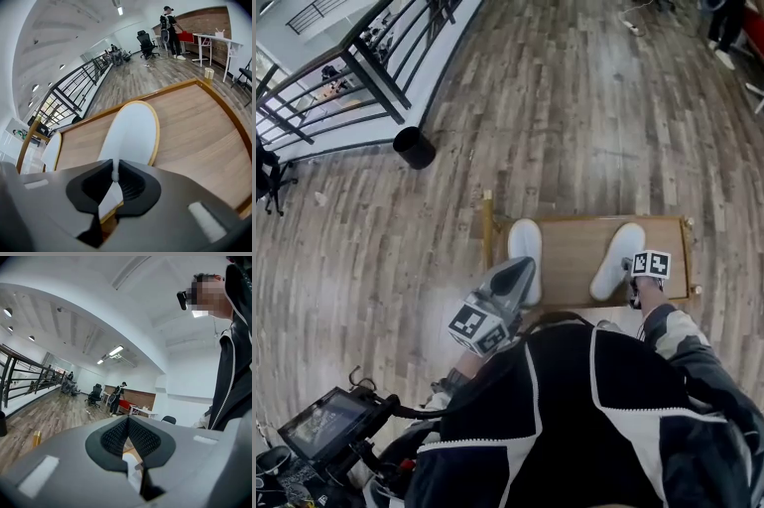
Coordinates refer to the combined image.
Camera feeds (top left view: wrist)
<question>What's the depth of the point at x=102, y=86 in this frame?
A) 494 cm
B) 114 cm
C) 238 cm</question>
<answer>C</answer>
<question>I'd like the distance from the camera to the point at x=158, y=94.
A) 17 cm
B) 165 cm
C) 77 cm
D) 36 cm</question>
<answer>A</answer>
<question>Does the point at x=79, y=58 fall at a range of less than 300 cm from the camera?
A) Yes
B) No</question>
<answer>B</answer>
